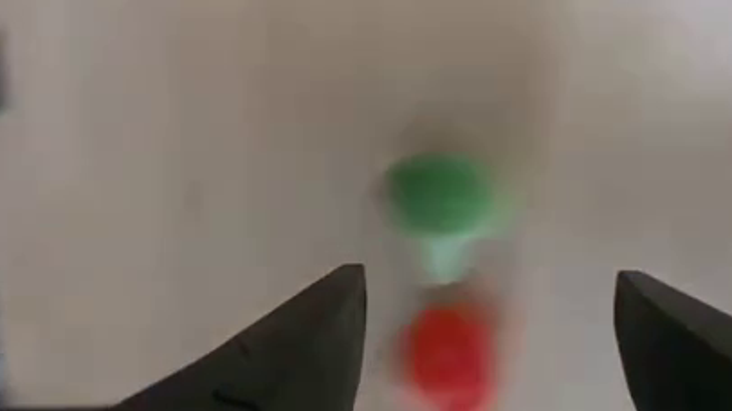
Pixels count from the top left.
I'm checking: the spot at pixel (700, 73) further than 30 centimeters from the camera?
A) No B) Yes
A)

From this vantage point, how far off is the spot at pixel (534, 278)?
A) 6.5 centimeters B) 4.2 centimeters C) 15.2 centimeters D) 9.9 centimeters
C)

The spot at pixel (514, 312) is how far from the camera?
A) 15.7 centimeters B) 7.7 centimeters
A)

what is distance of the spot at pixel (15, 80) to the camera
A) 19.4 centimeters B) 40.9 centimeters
A)

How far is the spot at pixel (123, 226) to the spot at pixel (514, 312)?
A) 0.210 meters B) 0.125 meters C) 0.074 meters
B)

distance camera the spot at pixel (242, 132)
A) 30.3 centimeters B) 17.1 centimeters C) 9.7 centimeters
B)

